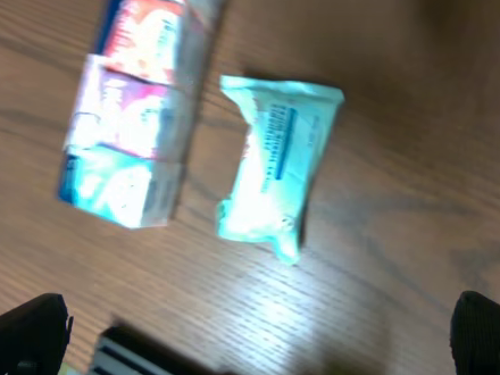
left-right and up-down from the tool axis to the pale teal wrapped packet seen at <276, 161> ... Right: 2 centimetres and down: 2 centimetres.
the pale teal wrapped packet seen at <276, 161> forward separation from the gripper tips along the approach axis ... 16 centimetres.
